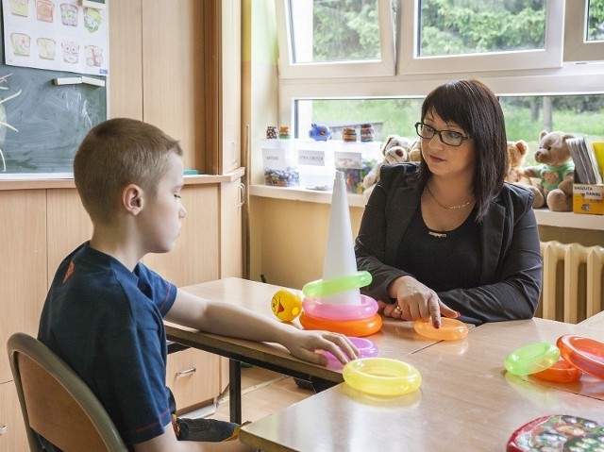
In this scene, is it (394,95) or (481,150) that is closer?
(481,150)

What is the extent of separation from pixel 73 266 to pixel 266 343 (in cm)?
50

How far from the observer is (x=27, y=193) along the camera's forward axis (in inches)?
94.2

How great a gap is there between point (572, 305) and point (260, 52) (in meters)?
1.91

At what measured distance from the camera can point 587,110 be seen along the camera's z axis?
267cm

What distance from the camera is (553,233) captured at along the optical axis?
2.67 m

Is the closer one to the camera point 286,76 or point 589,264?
point 589,264

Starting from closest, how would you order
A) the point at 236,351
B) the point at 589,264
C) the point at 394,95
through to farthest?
the point at 236,351, the point at 589,264, the point at 394,95

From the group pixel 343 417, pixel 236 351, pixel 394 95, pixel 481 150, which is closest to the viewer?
pixel 343 417

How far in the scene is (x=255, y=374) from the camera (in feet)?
11.5

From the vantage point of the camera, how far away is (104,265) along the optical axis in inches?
47.2

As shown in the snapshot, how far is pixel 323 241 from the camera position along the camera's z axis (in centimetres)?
337

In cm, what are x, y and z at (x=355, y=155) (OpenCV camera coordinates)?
(24, -32, 322)

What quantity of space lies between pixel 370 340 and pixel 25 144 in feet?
5.13

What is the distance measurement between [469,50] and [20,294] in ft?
6.55

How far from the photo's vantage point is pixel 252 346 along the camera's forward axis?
153cm

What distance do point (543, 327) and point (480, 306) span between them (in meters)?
0.15

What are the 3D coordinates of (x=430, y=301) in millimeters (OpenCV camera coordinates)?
(300, 176, 1645)

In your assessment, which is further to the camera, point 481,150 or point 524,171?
point 524,171

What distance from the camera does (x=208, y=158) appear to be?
3170 millimetres

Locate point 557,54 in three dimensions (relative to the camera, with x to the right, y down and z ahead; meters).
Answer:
(0.96, -0.65, 2.66)

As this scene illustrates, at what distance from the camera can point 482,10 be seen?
114 inches

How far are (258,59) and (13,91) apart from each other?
1355 millimetres
